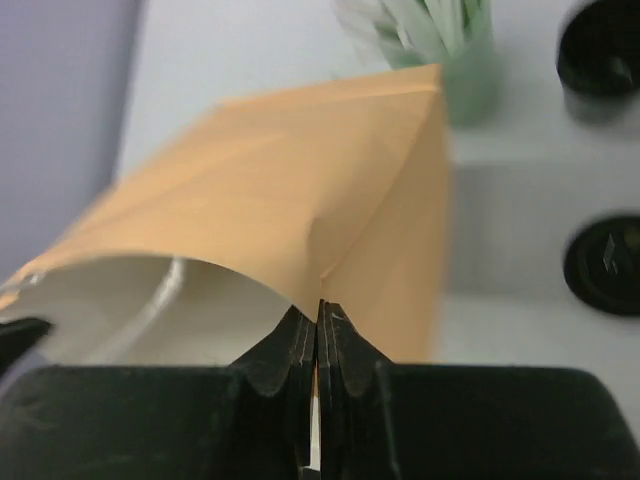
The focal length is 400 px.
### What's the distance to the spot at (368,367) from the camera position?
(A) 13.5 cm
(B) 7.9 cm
B

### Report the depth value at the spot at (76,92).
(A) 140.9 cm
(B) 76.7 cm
B

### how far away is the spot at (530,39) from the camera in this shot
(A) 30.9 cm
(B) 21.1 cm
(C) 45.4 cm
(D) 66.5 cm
C

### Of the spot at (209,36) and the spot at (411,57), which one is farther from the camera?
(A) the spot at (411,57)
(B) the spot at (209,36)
B

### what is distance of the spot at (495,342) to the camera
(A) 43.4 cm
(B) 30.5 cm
A

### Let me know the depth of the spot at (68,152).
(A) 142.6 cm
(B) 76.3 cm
B

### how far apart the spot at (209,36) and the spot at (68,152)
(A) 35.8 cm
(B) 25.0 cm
A

